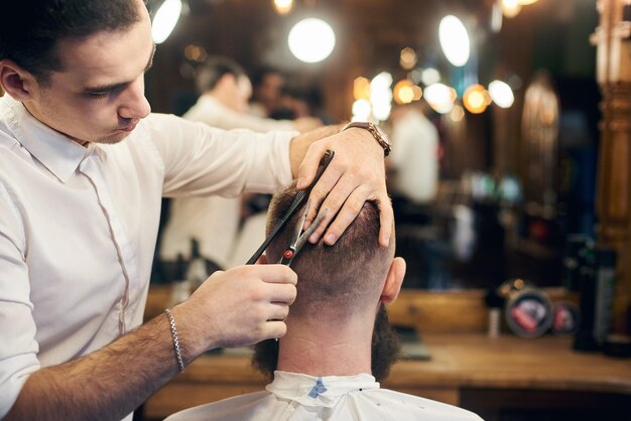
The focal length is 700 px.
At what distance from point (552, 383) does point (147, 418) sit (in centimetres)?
160

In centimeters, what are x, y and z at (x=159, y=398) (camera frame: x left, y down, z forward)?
(60, 72, 268)

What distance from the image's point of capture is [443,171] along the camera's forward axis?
12.9m

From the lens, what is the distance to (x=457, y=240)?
7.80 metres

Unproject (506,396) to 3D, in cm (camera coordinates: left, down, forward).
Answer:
(-75, 73, 273)

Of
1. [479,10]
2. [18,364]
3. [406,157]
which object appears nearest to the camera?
[18,364]

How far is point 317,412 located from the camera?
4.63 feet

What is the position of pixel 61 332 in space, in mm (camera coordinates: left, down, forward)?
(519, 251, 1424)

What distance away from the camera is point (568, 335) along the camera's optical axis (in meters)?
3.11

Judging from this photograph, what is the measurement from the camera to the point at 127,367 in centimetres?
116

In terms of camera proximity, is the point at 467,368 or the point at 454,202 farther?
the point at 454,202

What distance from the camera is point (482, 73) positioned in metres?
11.3

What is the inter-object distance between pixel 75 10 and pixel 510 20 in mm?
7997

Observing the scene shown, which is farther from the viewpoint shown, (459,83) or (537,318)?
(459,83)

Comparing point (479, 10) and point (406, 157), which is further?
point (406, 157)

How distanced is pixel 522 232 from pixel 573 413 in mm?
4880

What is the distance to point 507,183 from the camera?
850cm

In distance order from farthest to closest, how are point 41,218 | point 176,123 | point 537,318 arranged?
point 537,318 → point 176,123 → point 41,218

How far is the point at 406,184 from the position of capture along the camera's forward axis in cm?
699

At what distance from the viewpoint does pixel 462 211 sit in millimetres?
8445

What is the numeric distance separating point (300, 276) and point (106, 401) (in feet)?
1.47

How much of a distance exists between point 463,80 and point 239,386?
10028mm

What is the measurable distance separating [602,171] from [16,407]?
260 centimetres
